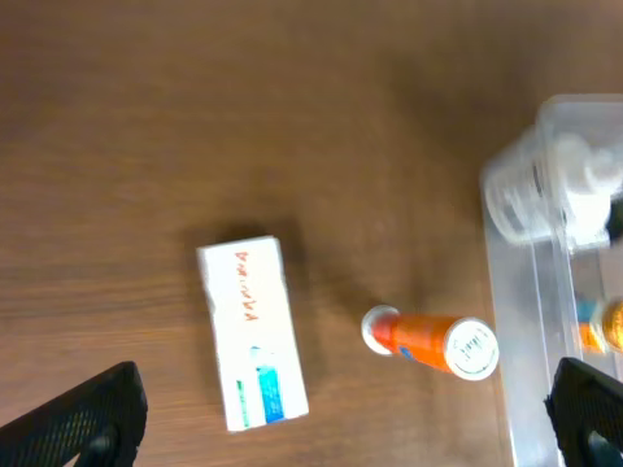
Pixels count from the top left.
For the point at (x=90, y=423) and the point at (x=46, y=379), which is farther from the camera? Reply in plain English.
It would be the point at (x=46, y=379).

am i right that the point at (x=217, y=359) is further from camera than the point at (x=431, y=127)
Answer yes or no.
No

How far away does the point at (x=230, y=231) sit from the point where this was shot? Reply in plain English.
The point at (x=230, y=231) sits about 32.2 cm away.

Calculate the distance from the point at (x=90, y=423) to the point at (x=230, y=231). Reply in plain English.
I get 24.5 cm.

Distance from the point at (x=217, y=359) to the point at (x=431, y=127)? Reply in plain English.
About 25.2 cm, straight-line.

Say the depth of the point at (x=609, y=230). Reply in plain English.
About 27.8 cm from the camera.

